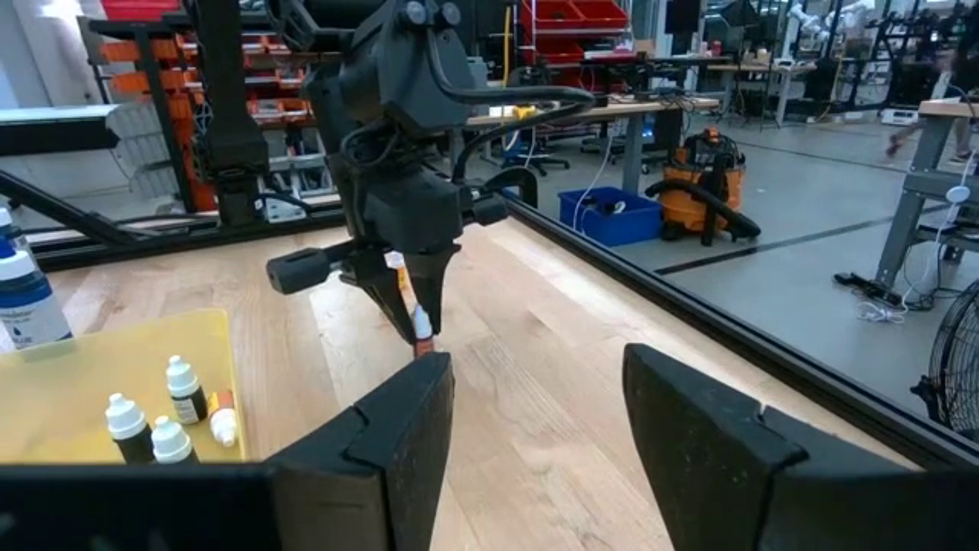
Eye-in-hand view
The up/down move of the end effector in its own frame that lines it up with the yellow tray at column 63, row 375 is 113 millimeters down.
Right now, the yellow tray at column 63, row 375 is 353 millimeters from the gripper tips.
